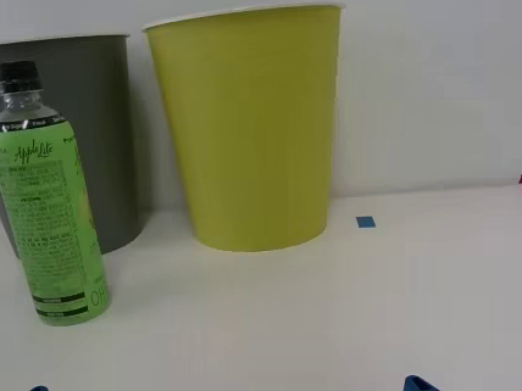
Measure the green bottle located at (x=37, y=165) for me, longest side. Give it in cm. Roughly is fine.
End to end, the green bottle located at (x=37, y=165) spans about 20 centimetres.

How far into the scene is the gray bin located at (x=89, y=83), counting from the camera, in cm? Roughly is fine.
Relative to the camera, the gray bin located at (x=89, y=83) sits at a depth of 47 centimetres.

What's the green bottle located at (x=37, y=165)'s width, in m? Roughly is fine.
A grasp on the green bottle located at (x=37, y=165) requires a jaw opening of about 0.06 metres.

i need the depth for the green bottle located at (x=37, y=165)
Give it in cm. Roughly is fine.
The estimated depth of the green bottle located at (x=37, y=165) from the camera is 35 centimetres.

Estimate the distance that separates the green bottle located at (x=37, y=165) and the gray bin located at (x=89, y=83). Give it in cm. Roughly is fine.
A string stretched from the green bottle located at (x=37, y=165) to the gray bin located at (x=89, y=83) would measure 16 centimetres.

